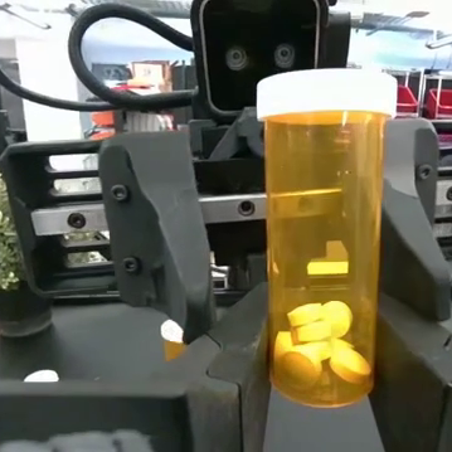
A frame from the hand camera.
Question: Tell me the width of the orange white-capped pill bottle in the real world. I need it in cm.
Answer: 2.2cm

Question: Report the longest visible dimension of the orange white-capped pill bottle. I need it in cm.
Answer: 5.8cm

